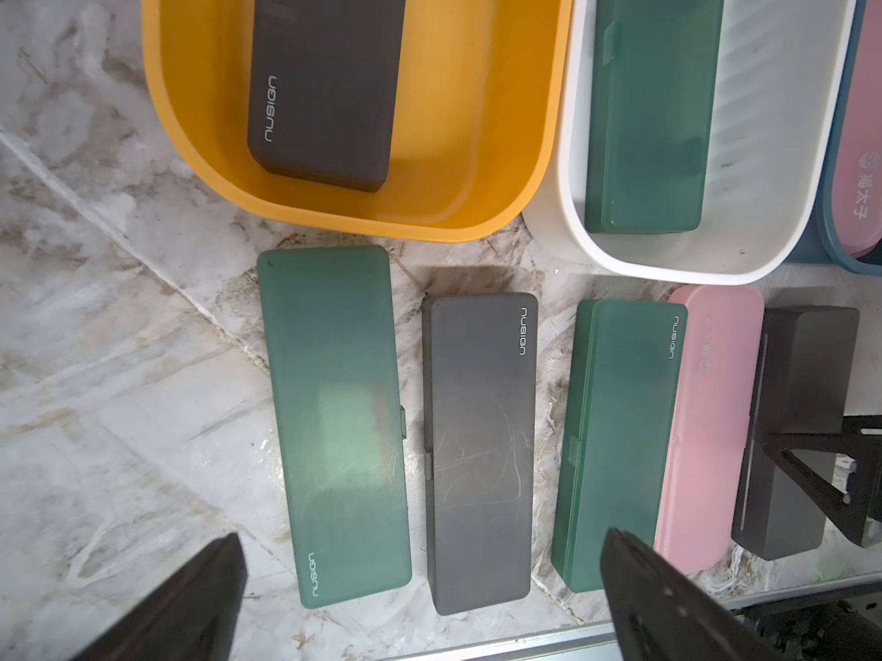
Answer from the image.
Query: How far is the yellow bin seen at (482, 53) from the tool's pointing line, up or down, in the wrist camera image?
A: 131 mm up
B: 131 mm down
Result: A: 131 mm up
Query: How much approach distance remains between the fingertips and the green pencil case seen at (324, 287)?
A: 77 mm
B: 48 mm
C: 125 mm
Result: C: 125 mm
Query: Tell me the up/down offset of the green pencil case seen at (324, 287) relative to the end effector's line of sight in the wrist image.
A: 24 mm down
B: 24 mm up
Result: B: 24 mm up
Query: Estimate how much forward motion is left before the fingertips draw even with the yellow bin seen at (482, 53).
A: 288 mm
B: 199 mm
C: 416 mm
D: 138 mm
Result: B: 199 mm
